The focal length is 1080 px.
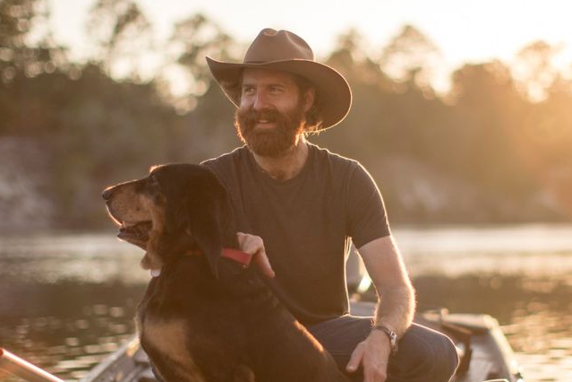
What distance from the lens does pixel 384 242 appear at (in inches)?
235

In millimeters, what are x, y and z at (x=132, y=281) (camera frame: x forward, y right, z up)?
(31961, -4530, -2655)

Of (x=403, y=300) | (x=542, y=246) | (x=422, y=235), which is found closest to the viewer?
(x=403, y=300)

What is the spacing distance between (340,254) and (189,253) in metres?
1.49

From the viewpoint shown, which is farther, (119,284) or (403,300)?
(119,284)

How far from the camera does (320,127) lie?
20.7ft

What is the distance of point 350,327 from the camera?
5978 millimetres

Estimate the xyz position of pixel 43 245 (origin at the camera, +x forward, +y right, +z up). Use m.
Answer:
(54.80, -12.17, -2.73)

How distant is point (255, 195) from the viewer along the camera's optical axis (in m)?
6.00

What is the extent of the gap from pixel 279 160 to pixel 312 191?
0.26 meters

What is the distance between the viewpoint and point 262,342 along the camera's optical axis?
4741mm

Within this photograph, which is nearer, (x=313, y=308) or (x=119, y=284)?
(x=313, y=308)

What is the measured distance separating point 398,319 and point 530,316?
16.8m

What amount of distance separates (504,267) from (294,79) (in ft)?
104

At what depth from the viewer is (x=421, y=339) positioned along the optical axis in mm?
6068

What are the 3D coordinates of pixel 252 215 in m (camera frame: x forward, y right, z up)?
(5.99, -0.18, -0.14)

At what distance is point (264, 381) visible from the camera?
479cm

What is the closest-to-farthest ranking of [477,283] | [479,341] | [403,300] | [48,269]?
[403,300] → [479,341] → [477,283] → [48,269]

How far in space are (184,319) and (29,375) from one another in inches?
83.6

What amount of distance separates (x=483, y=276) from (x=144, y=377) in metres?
24.1

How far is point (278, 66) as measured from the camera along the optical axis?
5.79m

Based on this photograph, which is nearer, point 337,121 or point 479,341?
point 337,121

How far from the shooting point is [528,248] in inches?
2028
